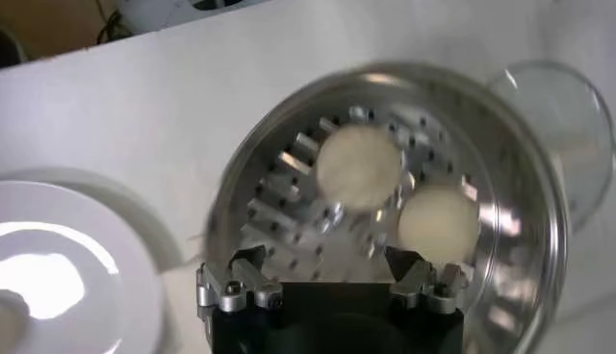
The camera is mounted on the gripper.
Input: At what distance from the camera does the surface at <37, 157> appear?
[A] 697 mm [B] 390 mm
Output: [B] 390 mm
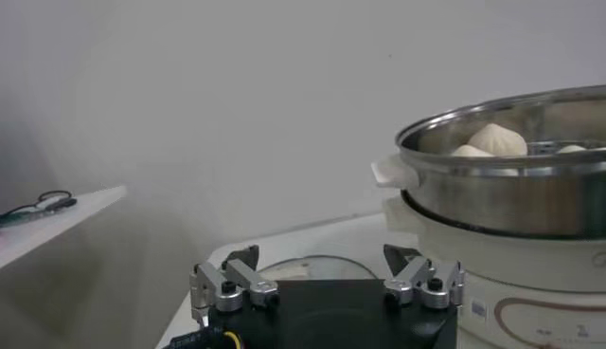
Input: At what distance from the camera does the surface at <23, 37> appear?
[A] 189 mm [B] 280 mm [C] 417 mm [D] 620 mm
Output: [D] 620 mm
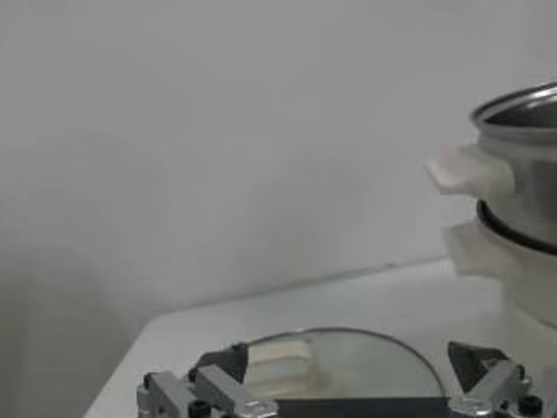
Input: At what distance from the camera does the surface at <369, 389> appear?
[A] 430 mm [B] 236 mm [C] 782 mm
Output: [A] 430 mm
